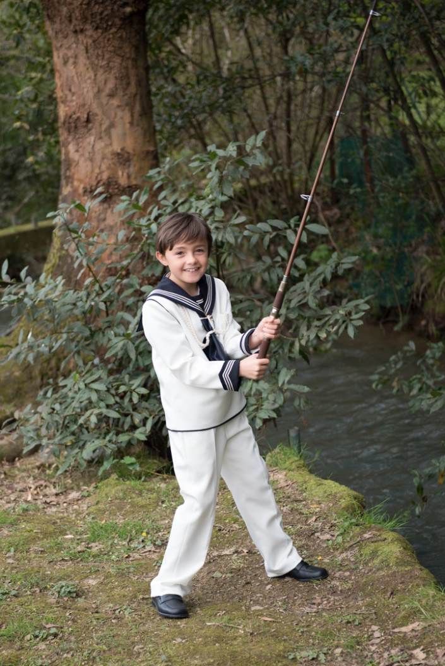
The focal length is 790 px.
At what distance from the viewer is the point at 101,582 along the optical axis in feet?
11.7

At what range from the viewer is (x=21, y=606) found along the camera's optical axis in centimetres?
325

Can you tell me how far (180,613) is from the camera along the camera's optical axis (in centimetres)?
316

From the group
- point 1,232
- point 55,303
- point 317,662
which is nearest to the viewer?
point 317,662

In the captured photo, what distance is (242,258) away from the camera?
193 inches

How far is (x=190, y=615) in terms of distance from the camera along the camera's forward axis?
321 cm

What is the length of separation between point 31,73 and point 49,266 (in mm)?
3627

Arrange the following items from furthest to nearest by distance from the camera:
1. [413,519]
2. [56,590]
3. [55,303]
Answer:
[413,519] → [55,303] → [56,590]

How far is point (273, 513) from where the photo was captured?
3.28 m

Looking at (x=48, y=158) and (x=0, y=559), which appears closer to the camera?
(x=0, y=559)

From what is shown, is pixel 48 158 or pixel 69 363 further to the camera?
pixel 48 158

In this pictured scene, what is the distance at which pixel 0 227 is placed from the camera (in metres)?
18.3

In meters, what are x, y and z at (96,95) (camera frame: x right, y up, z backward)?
(-0.88, 1.67, -5.55)

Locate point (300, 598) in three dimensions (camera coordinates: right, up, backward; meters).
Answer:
(0.32, -1.11, -3.30)

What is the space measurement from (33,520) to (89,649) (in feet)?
5.12

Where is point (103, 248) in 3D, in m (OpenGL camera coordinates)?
(-0.71, 0.51, -4.74)

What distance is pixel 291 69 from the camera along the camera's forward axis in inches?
277

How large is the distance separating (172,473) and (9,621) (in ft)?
7.09

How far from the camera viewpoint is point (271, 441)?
7.02 meters

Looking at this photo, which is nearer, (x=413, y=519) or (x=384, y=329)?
(x=413, y=519)

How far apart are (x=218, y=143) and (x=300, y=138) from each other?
3.83ft

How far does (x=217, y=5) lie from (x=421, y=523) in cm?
629

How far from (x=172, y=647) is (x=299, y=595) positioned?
650mm
